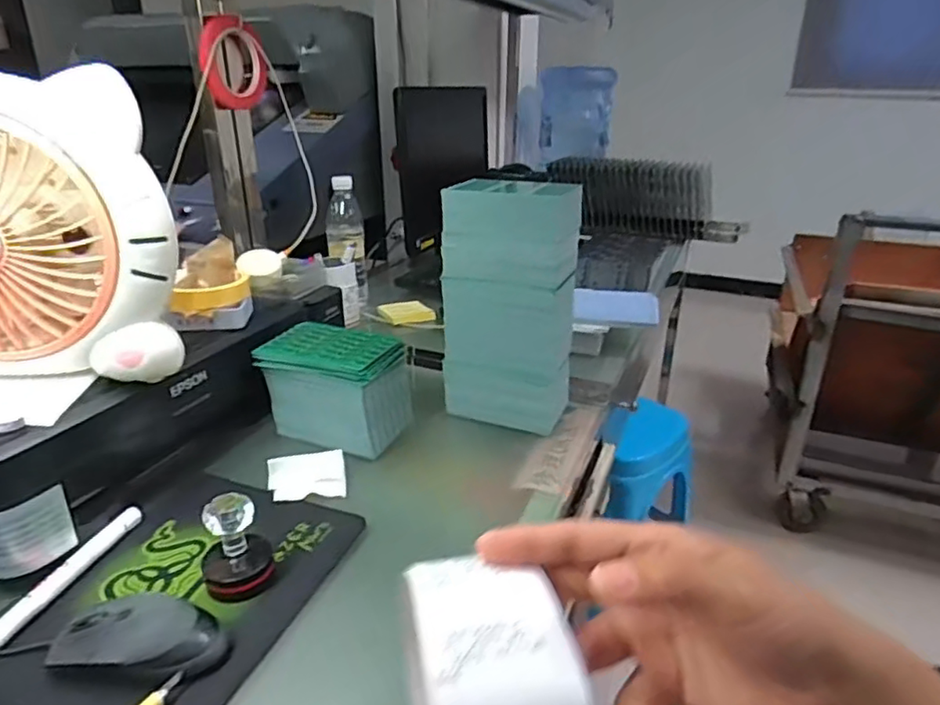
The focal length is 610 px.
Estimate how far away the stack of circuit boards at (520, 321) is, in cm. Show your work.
Endpoints: (512, 180), (507, 427)
Actual size ≈ 28.5 cm
Apparent size = √((512 − 507)² + (427 − 180)²) = 247 px
Depth = focal length × actual size ÷ apparent size = 610 × 28.5 ÷ 247 = 70.4 cm
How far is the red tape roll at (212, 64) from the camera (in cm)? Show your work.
Endpoints: (218, 14), (245, 109)
Actual size ≈ 13.6 cm
Apparent size = √((245 − 218)² + (109 − 14)²) = 99 px
Depth = focal length × actual size ÷ apparent size = 610 × 13.6 ÷ 99 = 83.8 cm
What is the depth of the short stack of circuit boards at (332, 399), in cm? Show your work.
Endpoints: (254, 363), (407, 363)
Actual size ≈ 17.1 cm
Apparent size = 407 − 254 = 153 px
Depth = focal length × actual size ÷ apparent size = 610 × 17.1 ÷ 153 = 68.2 cm
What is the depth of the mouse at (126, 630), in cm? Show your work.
Endpoints: (60, 631), (229, 649)
Actual size ≈ 11.7 cm
Apparent size = √((229 − 60)² + (649 − 631)²) = 170 px
Depth = focal length × actual size ÷ apparent size = 610 × 11.7 ÷ 170 = 42.0 cm
